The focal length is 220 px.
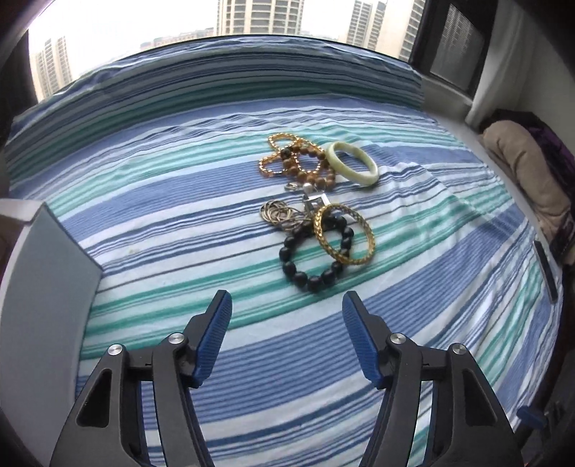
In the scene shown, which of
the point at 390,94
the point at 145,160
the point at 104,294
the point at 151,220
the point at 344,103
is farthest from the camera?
the point at 390,94

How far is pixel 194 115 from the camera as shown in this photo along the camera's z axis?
333 mm

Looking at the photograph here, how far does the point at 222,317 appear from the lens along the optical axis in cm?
9.6

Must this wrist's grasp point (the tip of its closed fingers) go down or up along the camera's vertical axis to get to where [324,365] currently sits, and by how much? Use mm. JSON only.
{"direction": "down", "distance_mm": 62}

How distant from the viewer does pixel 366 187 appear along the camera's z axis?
0.263 meters

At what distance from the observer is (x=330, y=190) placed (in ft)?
0.823

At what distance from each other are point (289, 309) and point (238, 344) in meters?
0.049

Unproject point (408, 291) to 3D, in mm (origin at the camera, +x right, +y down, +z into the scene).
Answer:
(119, 52, 187)

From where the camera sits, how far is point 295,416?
0.401 feet

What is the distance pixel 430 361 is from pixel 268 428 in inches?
4.86

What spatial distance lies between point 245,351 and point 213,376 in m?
0.032

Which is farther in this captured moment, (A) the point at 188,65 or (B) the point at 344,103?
(B) the point at 344,103

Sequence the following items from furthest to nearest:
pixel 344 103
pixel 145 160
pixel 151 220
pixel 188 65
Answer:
pixel 344 103 > pixel 188 65 > pixel 145 160 > pixel 151 220

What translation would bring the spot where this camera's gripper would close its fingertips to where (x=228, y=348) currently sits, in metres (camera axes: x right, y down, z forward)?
(-0.042, 0.048, 0.017)

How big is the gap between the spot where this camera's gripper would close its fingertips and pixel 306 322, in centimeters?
5.0

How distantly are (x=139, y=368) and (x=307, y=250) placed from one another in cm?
16.6

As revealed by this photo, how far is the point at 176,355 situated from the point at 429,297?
0.221 metres

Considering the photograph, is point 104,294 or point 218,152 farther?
point 218,152

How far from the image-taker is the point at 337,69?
401 mm

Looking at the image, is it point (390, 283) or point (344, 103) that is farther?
point (344, 103)

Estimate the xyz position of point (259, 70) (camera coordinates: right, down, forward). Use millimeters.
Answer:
(-53, -341, 358)

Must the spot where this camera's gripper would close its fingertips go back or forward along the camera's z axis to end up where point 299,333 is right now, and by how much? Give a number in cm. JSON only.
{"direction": "forward", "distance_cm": 3.0}

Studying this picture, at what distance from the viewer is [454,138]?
0.459 m

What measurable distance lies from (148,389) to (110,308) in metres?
0.080

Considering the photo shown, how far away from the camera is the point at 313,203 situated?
224mm

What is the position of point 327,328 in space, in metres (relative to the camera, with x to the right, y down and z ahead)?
(0.034, 0.072, 0.164)

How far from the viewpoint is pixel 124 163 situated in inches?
9.84
